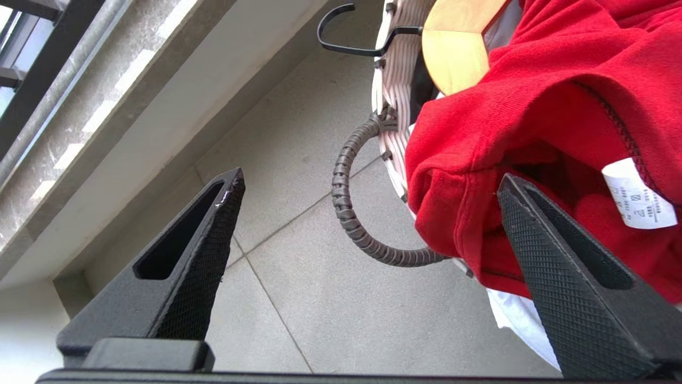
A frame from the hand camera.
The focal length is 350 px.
What distance is the point at (x=18, y=150) from the camera at?
Answer:
22.2 inches.
Can you tell how far the point at (x=105, y=305) is from the camera?
Answer:
2.7 inches.
Quick one: the point at (x=596, y=50) or the point at (x=244, y=286), which is farther out from the camera?
Answer:
The point at (x=244, y=286).
For the log: distance between the point at (x=105, y=305) and the point at (x=244, y=286)?
Answer:
29.5 inches.
